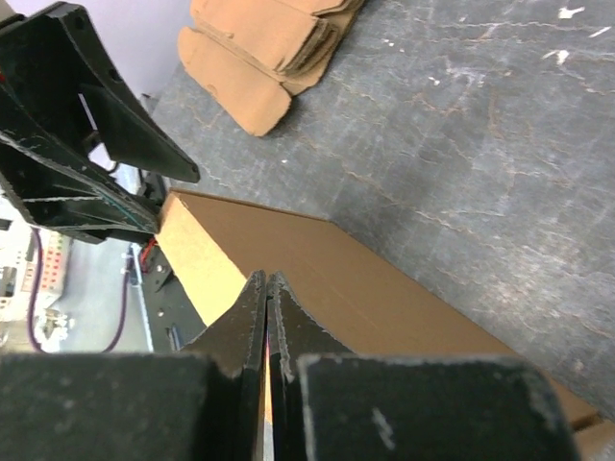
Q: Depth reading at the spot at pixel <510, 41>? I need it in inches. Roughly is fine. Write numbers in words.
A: ten inches
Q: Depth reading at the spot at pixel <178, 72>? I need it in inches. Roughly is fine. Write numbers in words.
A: twenty-five inches
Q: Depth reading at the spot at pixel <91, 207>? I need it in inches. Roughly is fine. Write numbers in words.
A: nine inches
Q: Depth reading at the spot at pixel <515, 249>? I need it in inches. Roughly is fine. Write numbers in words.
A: nine inches
